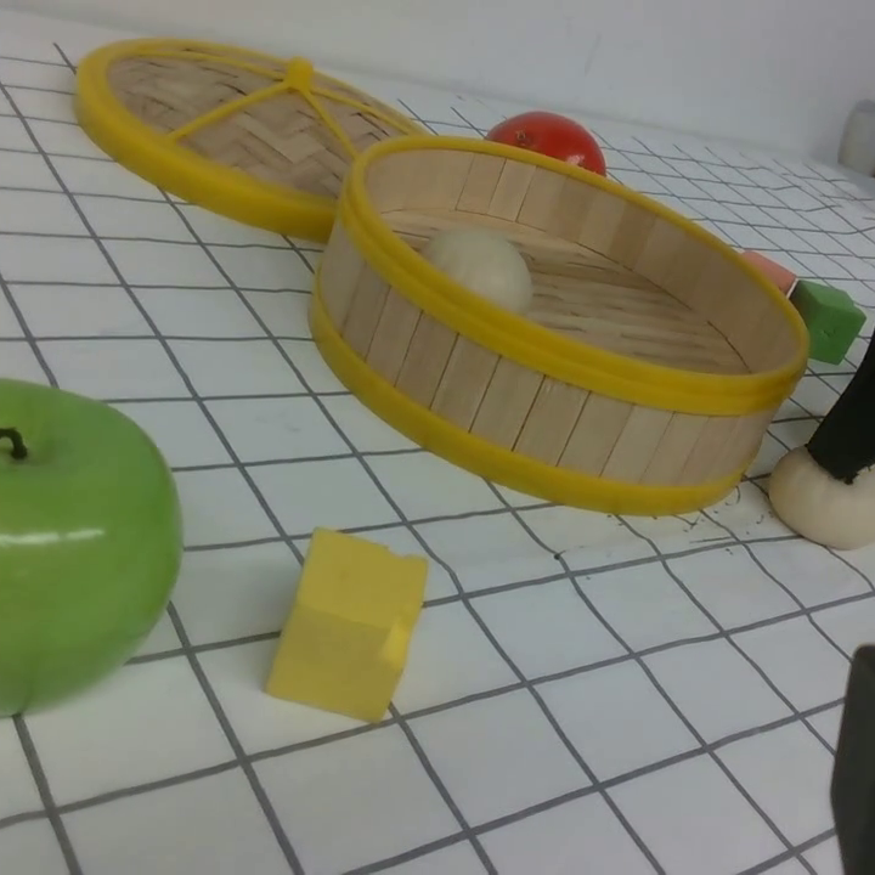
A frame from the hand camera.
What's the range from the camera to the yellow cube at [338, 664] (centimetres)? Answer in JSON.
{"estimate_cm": 29.8}
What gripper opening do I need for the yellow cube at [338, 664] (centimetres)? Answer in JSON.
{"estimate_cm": 3.3}
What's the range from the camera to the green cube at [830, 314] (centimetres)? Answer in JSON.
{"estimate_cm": 63.5}
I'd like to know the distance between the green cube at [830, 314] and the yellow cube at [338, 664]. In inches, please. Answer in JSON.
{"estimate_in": 17.1}
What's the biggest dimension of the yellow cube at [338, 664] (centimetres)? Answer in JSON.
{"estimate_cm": 4.8}
